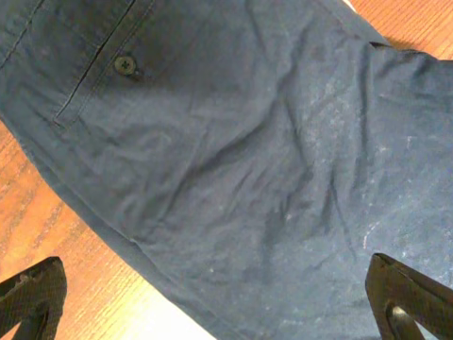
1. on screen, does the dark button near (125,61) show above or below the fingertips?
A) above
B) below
A
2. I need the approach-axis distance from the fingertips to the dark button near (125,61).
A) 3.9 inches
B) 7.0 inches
B
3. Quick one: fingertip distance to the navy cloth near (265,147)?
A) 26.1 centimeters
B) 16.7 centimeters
B
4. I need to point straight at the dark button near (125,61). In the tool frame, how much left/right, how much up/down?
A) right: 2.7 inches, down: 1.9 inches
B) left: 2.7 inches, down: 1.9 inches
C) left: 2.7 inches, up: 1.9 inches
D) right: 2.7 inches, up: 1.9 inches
C
